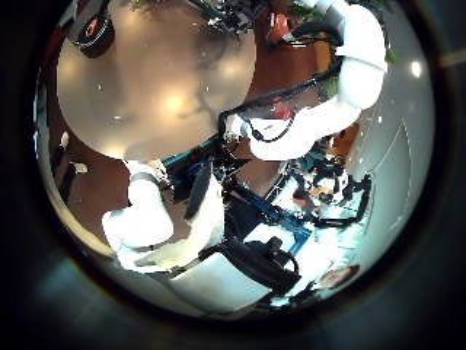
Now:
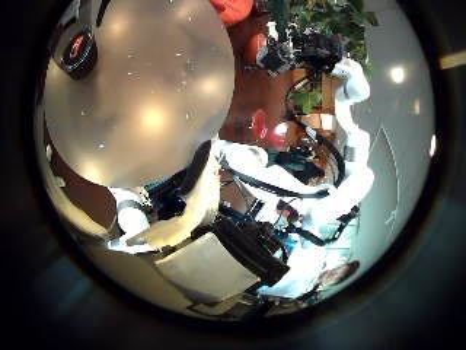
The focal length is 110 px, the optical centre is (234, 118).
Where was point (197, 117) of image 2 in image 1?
[215, 91]
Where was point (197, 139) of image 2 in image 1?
[215, 112]
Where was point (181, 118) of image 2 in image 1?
[199, 92]
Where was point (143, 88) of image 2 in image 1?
[160, 62]
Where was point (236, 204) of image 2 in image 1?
[253, 190]
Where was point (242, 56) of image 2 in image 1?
[261, 38]
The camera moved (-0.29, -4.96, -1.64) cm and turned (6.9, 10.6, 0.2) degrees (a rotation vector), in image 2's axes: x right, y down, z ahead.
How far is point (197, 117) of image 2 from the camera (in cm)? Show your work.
Same point in image 1: (215, 91)
Lens distortion: small
With the camera's turn undone = (215, 91) rotated by (-6.9, -10.6, -0.2) degrees = (194, 104)
Shift in y = 104 - 117 = -13 px
Pixels from centre = 104 - 118 = -14 px
Depth = (focal length * move down - pixels from centre * move ahead) / shift = (110 * (-4.96) - (-14) * (-1.64)) / (-13) = (-545.6 - 22.96) / (-13) = -568.56 / (-13) = 43.7 cm
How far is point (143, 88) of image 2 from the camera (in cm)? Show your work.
Same point in image 1: (160, 62)
Lens distortion: too large to triangulate
Depth by eye ≈ 27.0 cm
